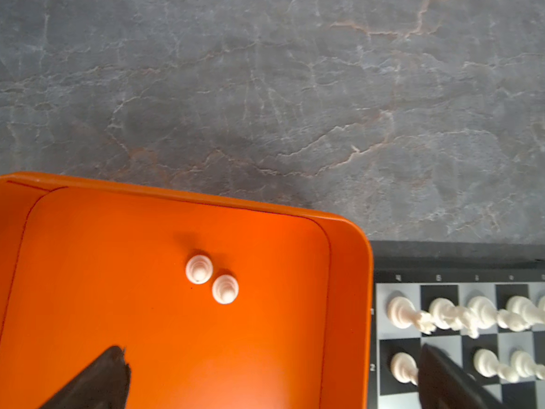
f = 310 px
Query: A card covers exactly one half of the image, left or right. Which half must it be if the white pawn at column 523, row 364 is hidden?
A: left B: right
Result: B
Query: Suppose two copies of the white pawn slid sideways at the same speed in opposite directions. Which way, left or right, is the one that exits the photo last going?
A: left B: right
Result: A
